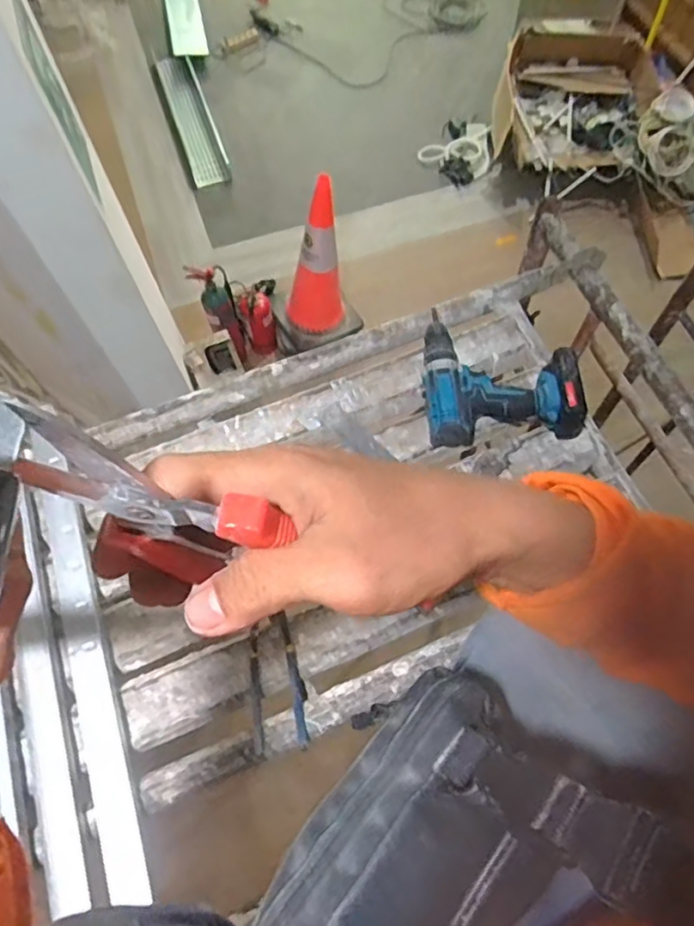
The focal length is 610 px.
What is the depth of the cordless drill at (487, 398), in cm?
85.1
